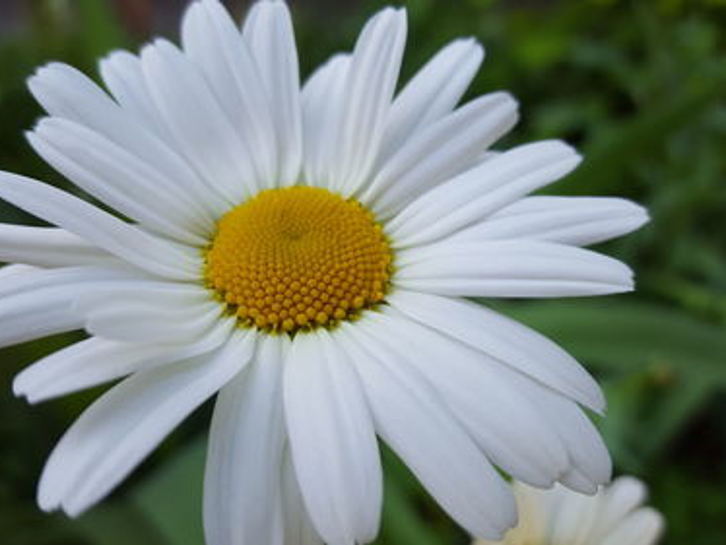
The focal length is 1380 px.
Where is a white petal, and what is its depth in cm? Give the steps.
Position in the image: (509, 270)
Edges: (396, 264), (631, 274)
Span in pixels = sqrt((631 - 396)**2 + (274 - 264)**2) = 235 px
Physical span ~ 2.4 cm
Depth = focal length * physical span / span in pixels = 1380 * 2.4 / 235 = 14.1 cm
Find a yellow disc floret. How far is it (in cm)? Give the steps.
Position in the image: (297, 260)
Edges: (206, 264), (391, 255)
Span in pixels = sqrt((391 - 206)**2 + (264 - 255)**2) = 185 px
Physical span ~ 2.1 cm
Depth = focal length * physical span / span in pixels = 1380 * 2.1 / 185 = 15.7 cm
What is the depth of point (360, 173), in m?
0.162
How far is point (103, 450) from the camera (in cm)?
12.9
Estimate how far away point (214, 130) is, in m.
0.157
